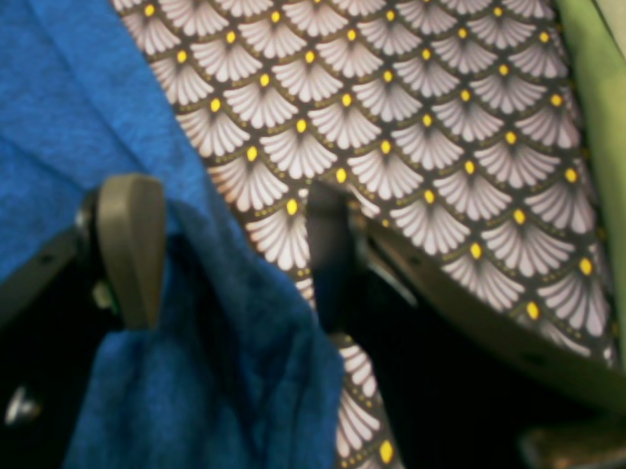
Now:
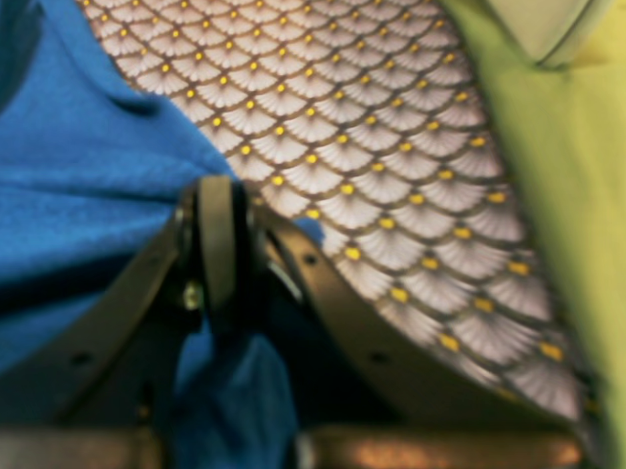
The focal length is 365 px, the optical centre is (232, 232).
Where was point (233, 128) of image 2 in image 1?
[237, 115]
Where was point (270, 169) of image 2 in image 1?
[283, 188]
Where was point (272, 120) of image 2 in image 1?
[292, 108]
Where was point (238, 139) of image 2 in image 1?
[243, 134]
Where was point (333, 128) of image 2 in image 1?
[374, 129]
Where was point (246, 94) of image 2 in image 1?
[261, 62]
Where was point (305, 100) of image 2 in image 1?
[340, 82]
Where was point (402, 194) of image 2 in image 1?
[456, 241]
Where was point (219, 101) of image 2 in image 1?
[222, 71]
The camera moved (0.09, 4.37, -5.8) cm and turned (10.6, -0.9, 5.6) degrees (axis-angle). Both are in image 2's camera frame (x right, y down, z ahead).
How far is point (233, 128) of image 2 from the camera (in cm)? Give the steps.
Same point in image 1: (237, 115)
Lens distortion: small
Corrected for the turn = (237, 115) rotated by (-10.6, 0.9, -5.6) degrees = (235, 186)
Parallax in y = 186 − 128 = 58 px
Pixels from centre = 186 − 232 = -46 px
Depth = (focal length × move down − pixels from centre × move ahead) / parallax = (365 × 4.37 − (-46) × (-5.8)) / 58 = (1595.05 − 266.8) / 58 = 1328.25 / 58 = 22.9 cm
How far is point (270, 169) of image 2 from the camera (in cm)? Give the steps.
Same point in image 1: (283, 188)
Lens distortion: small
Corrected for the turn = (283, 188) rotated by (-10.6, 0.9, -5.6) degrees = (287, 251)
Parallax in y = 251 − 169 = 82 px
Pixels from centre = 251 − 232 = 19 px
Depth = (focal length × move down − pixels from centre × move ahead) / parallax = (365 × 4.37 − 19 × (-5.8)) / 82 = (1595.05 − (-110.2)) / 82 = 1705.25 / 82 = 20.8 cm
